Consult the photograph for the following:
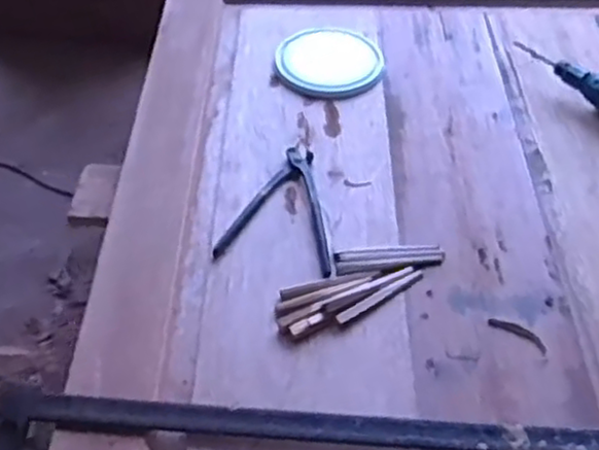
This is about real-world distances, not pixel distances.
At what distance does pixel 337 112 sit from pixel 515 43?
0.311 metres

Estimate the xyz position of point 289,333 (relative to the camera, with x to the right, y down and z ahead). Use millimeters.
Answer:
(-12, 120, 822)

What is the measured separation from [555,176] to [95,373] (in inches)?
25.76

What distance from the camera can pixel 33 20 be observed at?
2.448 meters

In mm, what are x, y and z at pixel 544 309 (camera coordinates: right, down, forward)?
(280, 96, 872)

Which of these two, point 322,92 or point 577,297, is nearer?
point 577,297

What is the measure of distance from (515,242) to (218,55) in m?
0.557

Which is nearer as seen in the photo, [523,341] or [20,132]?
[523,341]

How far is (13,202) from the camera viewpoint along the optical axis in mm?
2156

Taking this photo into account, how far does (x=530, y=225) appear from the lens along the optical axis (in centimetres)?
95.7

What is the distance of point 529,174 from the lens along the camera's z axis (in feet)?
3.342

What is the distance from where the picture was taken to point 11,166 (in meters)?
2.235

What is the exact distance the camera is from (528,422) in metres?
0.783

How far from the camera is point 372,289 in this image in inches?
34.30

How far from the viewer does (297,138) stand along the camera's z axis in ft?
3.426

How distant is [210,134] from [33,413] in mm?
476

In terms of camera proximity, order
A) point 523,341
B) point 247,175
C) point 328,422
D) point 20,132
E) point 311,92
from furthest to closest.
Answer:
point 20,132
point 311,92
point 247,175
point 523,341
point 328,422

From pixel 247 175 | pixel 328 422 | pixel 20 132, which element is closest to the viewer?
pixel 328 422

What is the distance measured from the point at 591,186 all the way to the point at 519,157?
99 millimetres

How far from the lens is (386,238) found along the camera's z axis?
36.75 inches

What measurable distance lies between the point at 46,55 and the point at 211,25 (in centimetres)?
146.5

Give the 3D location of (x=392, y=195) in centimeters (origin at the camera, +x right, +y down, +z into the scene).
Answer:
(12.2, -4.1, 97.9)

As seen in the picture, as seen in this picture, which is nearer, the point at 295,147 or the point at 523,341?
the point at 523,341
